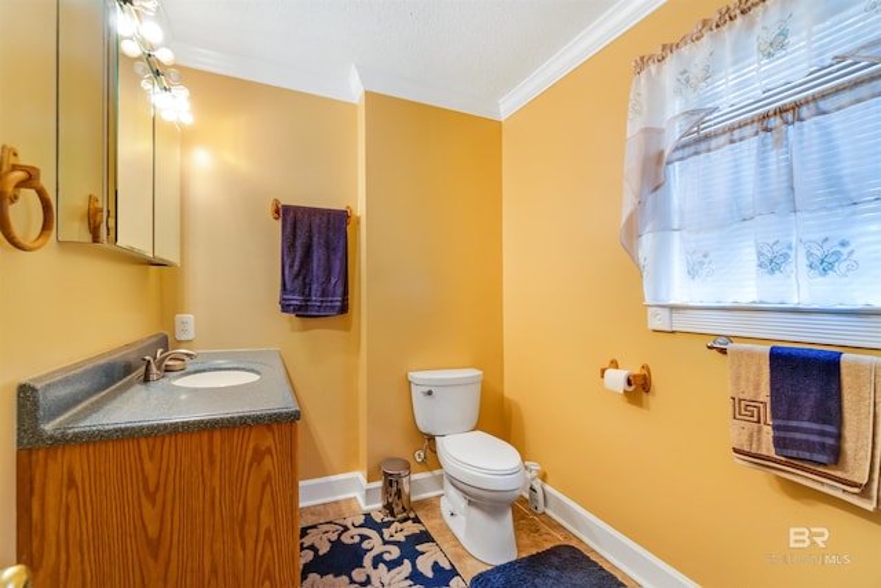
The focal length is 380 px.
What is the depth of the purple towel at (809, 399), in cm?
102.8
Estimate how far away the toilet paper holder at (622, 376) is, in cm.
152.3
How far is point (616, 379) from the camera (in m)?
1.54
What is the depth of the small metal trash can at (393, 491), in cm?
198.1
